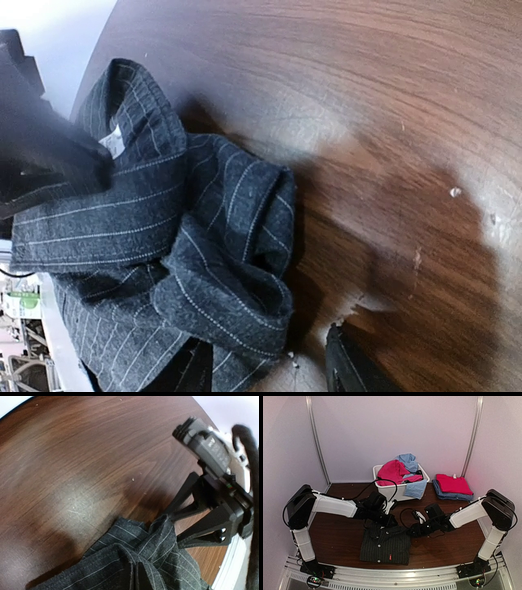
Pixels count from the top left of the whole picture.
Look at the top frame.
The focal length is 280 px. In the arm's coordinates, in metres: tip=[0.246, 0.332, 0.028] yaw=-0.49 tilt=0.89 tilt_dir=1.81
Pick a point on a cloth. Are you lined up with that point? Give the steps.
Cloth: at (237, 270)
Going straight down, the gripper lands at: (269, 342)
Offset right in the image ~ -0.002 m
Offset up in the image ~ 0.029 m
Image right, in the arm's axes = (cos(yaw), sin(yaw)) = (cos(-0.49), sin(-0.49)) = (0.882, -0.471)
Image up, in the arm's axes = (-sin(yaw), cos(yaw)) = (0.471, 0.882)
Move = offset right * image right + offset up * image up = -0.002 * (0.882, -0.471) + 0.029 * (0.471, 0.882) = (0.012, 0.027) m
Goal = tip + move = (0.246, 0.332) + (0.012, 0.027) = (0.258, 0.359) m
Distance to move = sqrt(0.012**2 + 0.027**2) = 0.030 m
Lined up (within 0.02 m)? 0.030 >= 0.02, so no
